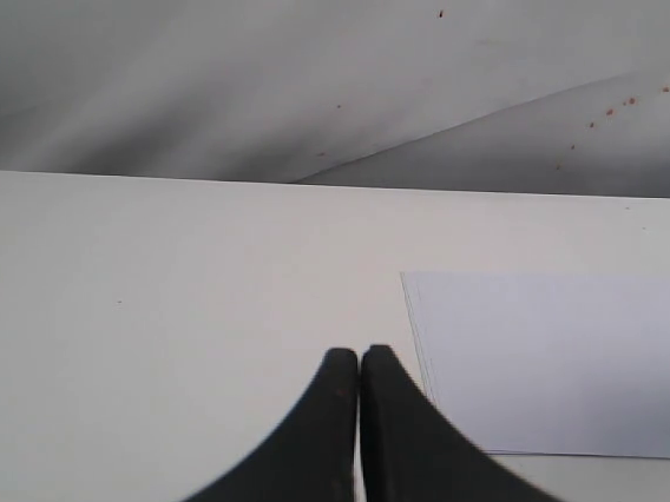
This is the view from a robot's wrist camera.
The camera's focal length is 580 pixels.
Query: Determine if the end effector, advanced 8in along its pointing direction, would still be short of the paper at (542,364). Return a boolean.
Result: true
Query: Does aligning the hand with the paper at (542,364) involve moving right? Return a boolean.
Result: true
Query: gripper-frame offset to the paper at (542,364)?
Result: 5.5in right, then 6.3in down, then 11.2in forward
